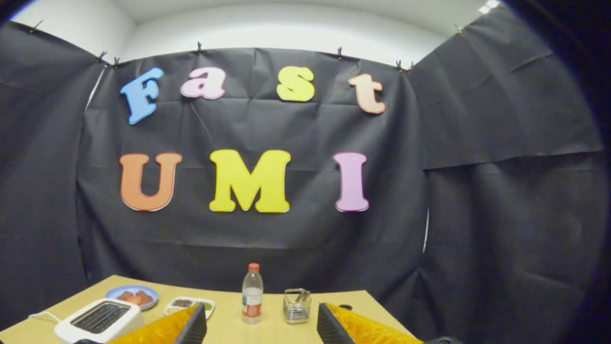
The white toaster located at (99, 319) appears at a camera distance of 21 centimetres.
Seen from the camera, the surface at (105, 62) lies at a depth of 90 centimetres.
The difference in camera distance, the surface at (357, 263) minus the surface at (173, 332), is 93 centimetres.
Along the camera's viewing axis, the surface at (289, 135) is 107 centimetres out.
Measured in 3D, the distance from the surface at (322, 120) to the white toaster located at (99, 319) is 118 centimetres.
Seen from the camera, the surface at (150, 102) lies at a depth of 98 centimetres.
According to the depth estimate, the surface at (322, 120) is 111 centimetres from the camera.
